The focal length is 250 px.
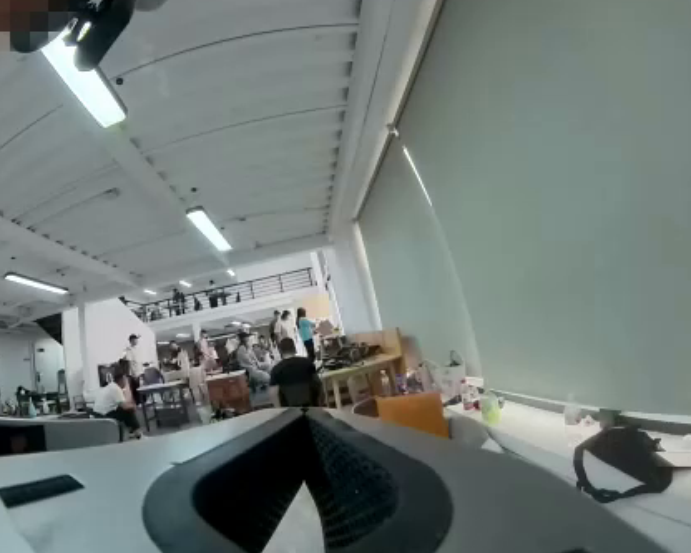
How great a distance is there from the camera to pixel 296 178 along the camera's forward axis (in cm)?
279.6

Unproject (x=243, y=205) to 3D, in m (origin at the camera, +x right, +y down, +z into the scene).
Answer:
(-1.274, -0.923, 2.954)

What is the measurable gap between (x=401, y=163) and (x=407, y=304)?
52.18 inches

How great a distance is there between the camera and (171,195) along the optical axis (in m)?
2.188

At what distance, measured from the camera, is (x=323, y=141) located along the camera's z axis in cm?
232.6

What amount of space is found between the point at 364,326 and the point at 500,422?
7.977 ft

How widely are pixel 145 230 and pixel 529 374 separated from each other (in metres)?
4.027

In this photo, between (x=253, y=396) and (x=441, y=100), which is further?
(x=253, y=396)

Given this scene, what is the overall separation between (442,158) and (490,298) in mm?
906

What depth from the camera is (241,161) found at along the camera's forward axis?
222.2cm

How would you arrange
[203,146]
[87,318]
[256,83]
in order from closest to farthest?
[256,83] < [203,146] < [87,318]

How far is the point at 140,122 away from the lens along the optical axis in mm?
1328

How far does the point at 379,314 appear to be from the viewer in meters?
3.348

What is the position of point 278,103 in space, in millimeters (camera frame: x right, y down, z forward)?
(-486, -1373, 1720)

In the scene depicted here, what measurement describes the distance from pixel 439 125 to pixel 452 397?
184.5cm

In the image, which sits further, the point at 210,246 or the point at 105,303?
the point at 105,303

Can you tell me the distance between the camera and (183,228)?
290.7cm

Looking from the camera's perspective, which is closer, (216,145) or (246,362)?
(216,145)

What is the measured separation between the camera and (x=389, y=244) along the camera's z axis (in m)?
2.656

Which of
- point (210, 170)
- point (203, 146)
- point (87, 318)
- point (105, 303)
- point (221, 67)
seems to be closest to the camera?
point (221, 67)

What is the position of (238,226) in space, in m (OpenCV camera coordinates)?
(-1.558, -0.750, 3.441)

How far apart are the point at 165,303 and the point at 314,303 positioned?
10.848 ft

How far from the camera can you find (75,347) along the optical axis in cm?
330.1
